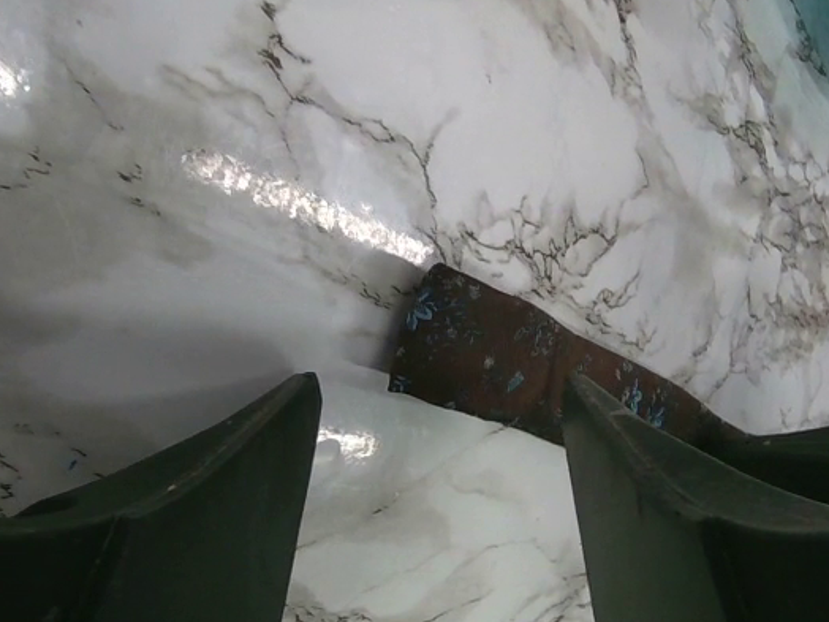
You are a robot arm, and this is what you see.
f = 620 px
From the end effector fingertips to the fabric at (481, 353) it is 1.5 in.
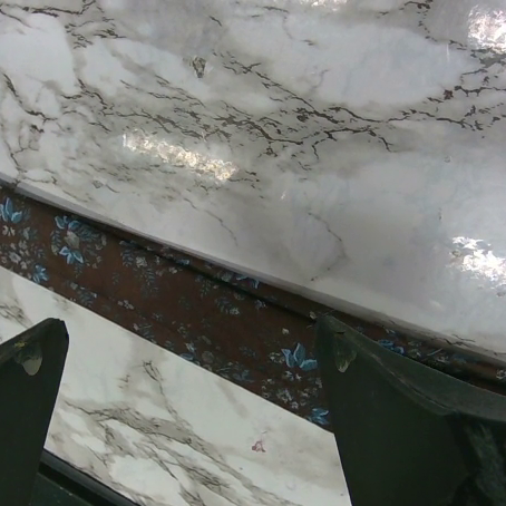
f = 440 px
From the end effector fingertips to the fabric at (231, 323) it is 1.7 in.
